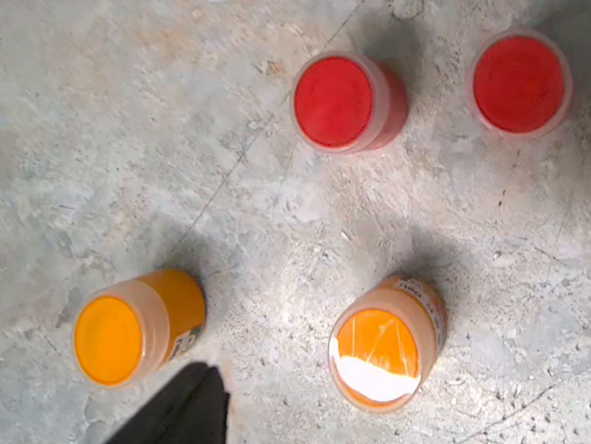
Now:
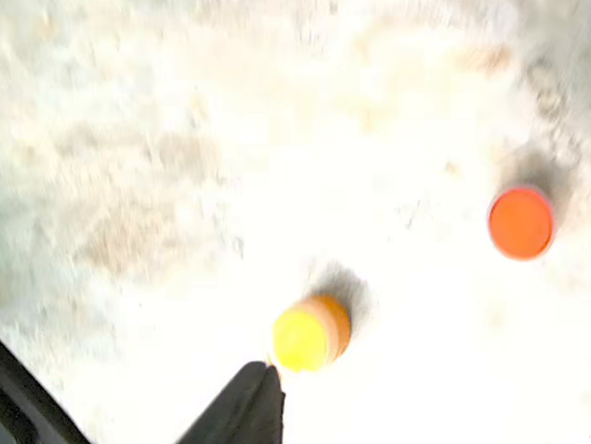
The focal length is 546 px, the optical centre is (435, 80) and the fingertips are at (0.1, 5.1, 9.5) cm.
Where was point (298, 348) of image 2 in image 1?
[106, 353]
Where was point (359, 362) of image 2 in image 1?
[217, 338]
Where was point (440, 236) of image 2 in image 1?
[280, 154]
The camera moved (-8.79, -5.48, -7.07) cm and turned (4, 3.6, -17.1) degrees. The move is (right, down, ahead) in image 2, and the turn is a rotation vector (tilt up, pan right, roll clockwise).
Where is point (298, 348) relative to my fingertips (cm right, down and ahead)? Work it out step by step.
Match in image 1: (106, 353)
Lens distortion: small
Corrected for the turn = (106, 353) rotated by (-4, -3.6, 17.1) degrees = (-33, 291)
Disparity in x = -33 - 298 = -331 px
Pixels from centre = -33 - 435 = -468 px
Depth = (focal length · move right - pixels from centre · move ahead) / disparity = (546 · (-8.79) - (-468) · (-7.07)) / (-331) = (-4799.34 - 3308.76) / (-331) = -8108.1 / (-331) = 24.5 cm
Right of the camera ≈ -6.2 cm
Down from the camera ≈ 11.2 cm
From the fingertips = (right, down, depth) - fingertips = (-6.2, 11.2, 24.5) - (0.1, 5.1, 9.5) = (-6.3, 6.1, 15.0) cm
Between the fingers? no
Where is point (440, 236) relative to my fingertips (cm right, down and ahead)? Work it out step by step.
Match in image 1: (280, 154)
Lens distortion: small
Corrected for the turn = (280, 154) rotated by (-4, -3.6, 17.1) degrees = (220, 139)
Disparity in x = 220 - 440 = -220 px
Pixels from centre = 220 - 435 = -215 px
Depth = (focal length · move right - pixels from centre · move ahead) / disparity = (546 · (-8.79) - (-215) · (-7.07)) / (-220) = (-4799.34 - 1520.05) / (-220) = -6319.39 / (-220) = 28.7 cm
Right of the camera ≈ 0.2 cm
Down from the camera ≈ 7.6 cm
From the fingertips = (right, down, depth) - fingertips = (0.2, 7.6, 28.7) - (0.1, 5.1, 9.5) = (0.1, 2.5, 19.2) cm
Between the fingers? no
